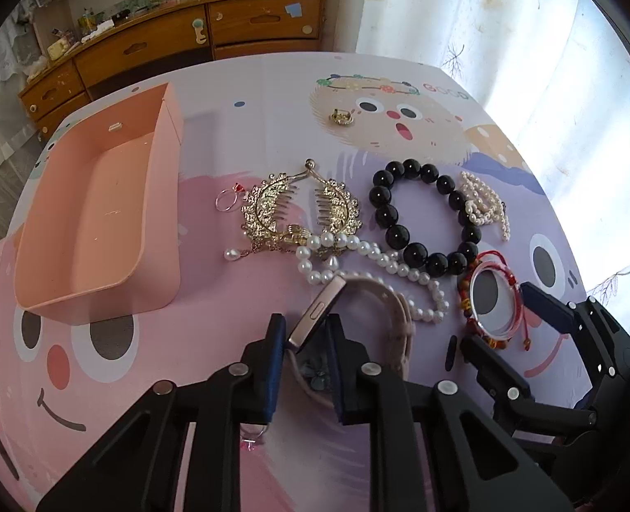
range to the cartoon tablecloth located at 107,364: 10.9 centimetres
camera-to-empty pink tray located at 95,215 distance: 14.8 centimetres
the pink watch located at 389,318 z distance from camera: 13.8 centimetres
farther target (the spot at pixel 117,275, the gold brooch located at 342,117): the gold brooch located at 342,117
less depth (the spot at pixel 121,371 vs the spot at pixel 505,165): the spot at pixel 121,371
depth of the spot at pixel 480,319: 14.2 centimetres
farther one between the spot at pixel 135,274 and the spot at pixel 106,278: the spot at pixel 106,278
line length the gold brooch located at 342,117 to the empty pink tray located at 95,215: 23.4 centimetres
